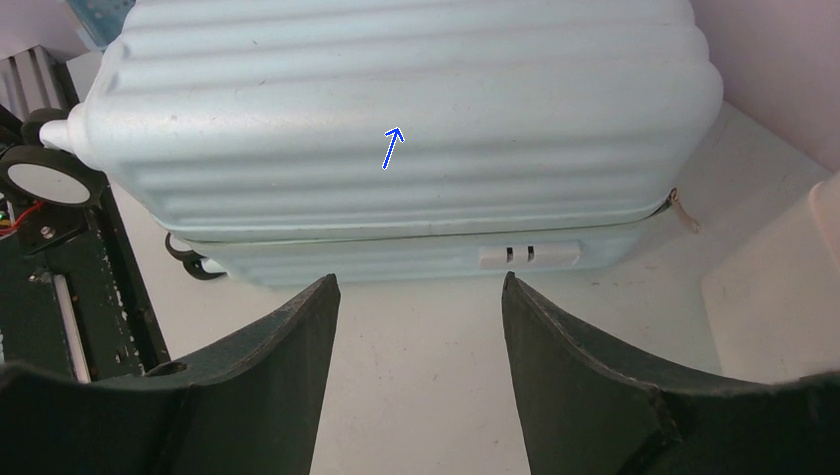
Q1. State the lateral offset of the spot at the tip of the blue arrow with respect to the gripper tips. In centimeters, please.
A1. left: 1.4 cm

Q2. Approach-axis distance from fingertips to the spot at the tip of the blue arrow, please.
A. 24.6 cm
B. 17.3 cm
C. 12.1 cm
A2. C. 12.1 cm

